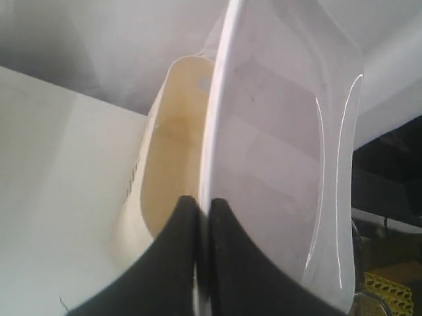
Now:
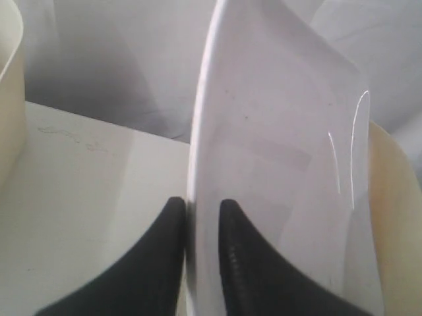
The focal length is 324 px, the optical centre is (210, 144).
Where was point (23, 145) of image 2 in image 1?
out of view
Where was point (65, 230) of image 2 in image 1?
[20, 175]
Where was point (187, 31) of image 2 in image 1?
[129, 29]
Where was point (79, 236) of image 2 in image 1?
[31, 180]
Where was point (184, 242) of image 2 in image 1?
on the gripper
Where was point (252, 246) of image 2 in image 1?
on the gripper
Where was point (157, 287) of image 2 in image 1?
on the gripper
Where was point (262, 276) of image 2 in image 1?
on the gripper
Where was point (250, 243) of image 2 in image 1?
on the gripper
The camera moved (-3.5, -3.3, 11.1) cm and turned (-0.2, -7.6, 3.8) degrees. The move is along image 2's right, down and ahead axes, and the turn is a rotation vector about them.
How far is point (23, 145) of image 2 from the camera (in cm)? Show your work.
In image 1: out of view, so can't triangulate
Depth by eye: about 33.6 cm
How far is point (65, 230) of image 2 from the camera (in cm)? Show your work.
In image 1: (20, 175)
Lens distortion: small
Without the rotation = (20, 175) rotated by (0.2, 7.6, -3.8) degrees = (76, 182)
Shift in y = 182 - 230 = -48 px
Pixels from centre = 182 - 144 = 38 px
Depth = (focal length * move down - pixels from centre * move ahead) / shift = (324 * (-3.3) - 38 * 11.1) / (-48) = (-1069.2 - 421.8) / (-48) = -1491 / (-48) = 31.1 cm
